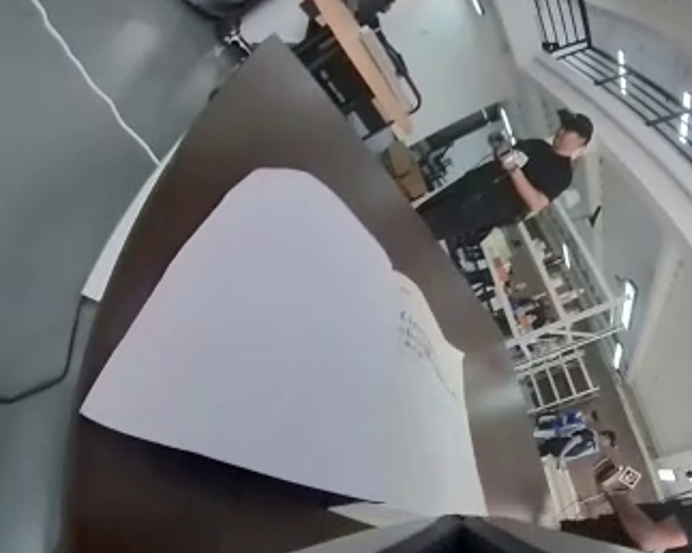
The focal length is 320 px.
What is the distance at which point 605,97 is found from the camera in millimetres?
2910

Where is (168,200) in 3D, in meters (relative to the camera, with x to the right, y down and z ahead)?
(-0.114, -0.050, 0.213)

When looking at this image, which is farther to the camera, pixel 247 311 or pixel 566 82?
pixel 566 82

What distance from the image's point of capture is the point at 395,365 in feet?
0.879

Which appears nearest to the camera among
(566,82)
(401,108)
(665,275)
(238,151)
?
(238,151)

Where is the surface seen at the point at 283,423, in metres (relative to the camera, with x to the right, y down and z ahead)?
(-0.038, 0.079, 0.173)

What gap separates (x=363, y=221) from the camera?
467mm

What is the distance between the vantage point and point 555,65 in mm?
3820

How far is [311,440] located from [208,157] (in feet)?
0.729

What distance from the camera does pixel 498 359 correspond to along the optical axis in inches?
34.73

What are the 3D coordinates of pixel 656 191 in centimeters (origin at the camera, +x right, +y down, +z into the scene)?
(254.9, -92.4, 200.1)

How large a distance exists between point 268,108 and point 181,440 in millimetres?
356

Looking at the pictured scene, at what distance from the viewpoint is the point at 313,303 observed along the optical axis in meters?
0.241

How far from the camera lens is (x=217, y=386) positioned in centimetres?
16.3

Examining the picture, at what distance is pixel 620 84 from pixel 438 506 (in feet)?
17.887

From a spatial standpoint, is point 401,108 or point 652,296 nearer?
point 401,108

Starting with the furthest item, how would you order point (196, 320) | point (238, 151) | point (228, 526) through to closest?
point (238, 151)
point (196, 320)
point (228, 526)

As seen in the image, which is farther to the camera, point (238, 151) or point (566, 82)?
point (566, 82)

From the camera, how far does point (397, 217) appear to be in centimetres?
61.5

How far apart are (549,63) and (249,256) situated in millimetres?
5670

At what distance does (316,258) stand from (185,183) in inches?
4.28

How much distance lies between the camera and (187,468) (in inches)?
5.44

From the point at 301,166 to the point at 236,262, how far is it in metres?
0.204
